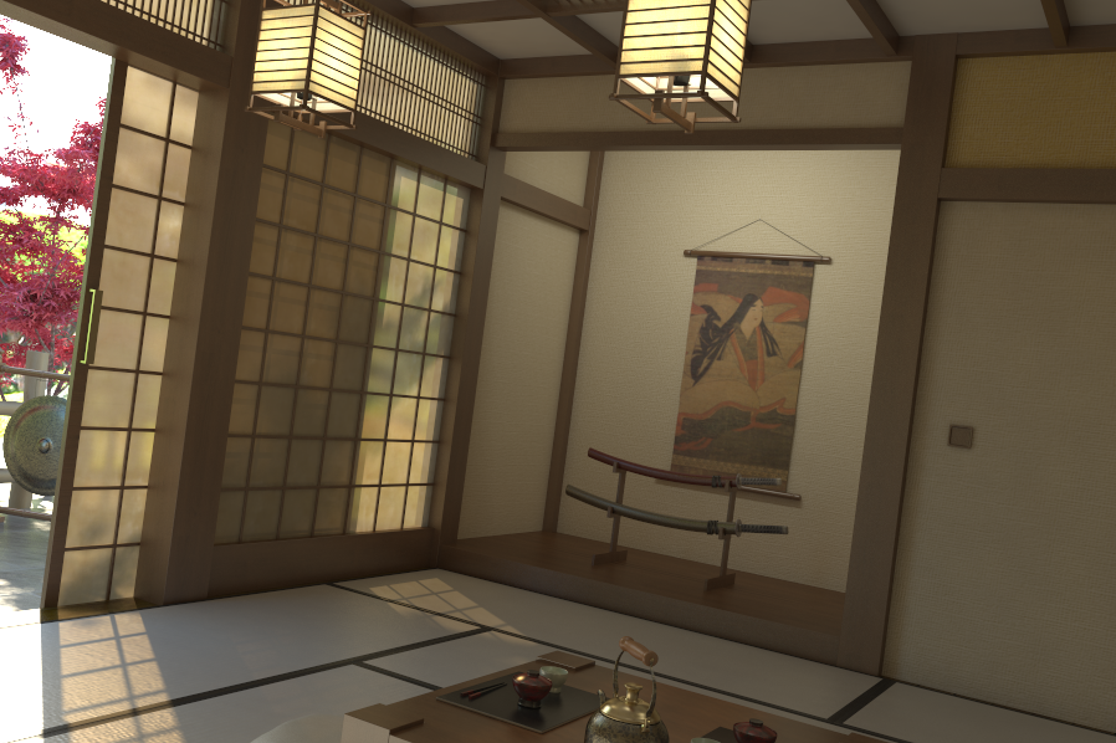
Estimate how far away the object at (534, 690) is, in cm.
272.7
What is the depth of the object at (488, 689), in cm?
279.9
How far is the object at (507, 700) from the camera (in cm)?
278.2
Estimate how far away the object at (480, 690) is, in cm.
281.0
